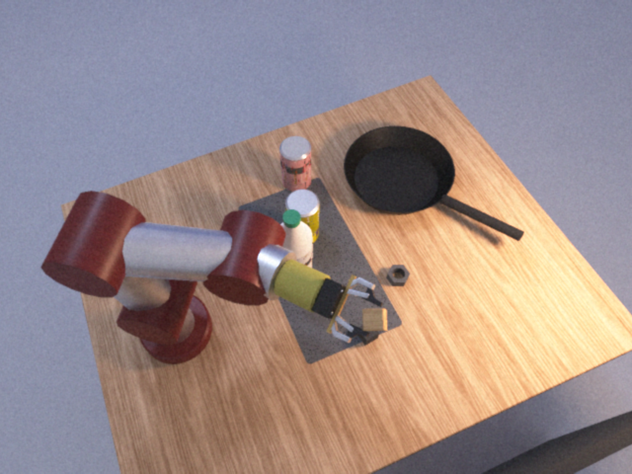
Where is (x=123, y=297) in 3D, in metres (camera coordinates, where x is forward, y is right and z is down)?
(0.731, -0.290, 0.092)

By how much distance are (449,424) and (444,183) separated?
50.0 centimetres

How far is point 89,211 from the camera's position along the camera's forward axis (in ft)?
2.123

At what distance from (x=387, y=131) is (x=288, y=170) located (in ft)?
0.888

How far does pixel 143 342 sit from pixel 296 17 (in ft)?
6.525

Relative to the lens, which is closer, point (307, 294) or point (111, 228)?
point (111, 228)

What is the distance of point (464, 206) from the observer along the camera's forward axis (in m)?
1.045

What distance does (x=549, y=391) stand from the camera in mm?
1545

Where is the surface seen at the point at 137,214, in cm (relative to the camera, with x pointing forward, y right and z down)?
(68.5, -25.2, -3.2)

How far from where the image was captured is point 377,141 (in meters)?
1.176

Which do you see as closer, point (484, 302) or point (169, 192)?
point (484, 302)

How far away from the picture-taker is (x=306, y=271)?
72.3 cm

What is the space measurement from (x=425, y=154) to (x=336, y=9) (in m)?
1.588

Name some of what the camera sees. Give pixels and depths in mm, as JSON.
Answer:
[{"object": "pan", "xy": [408, 175], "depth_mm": 1146}, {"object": "nut", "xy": [398, 270], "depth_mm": 1018}, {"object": "cube", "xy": [374, 319], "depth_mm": 688}, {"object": "can", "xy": [295, 163], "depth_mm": 1030}]

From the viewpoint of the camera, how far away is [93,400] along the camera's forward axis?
150.3 cm

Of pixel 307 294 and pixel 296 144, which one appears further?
pixel 296 144

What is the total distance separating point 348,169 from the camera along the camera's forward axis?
111.9 cm

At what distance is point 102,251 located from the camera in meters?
0.632
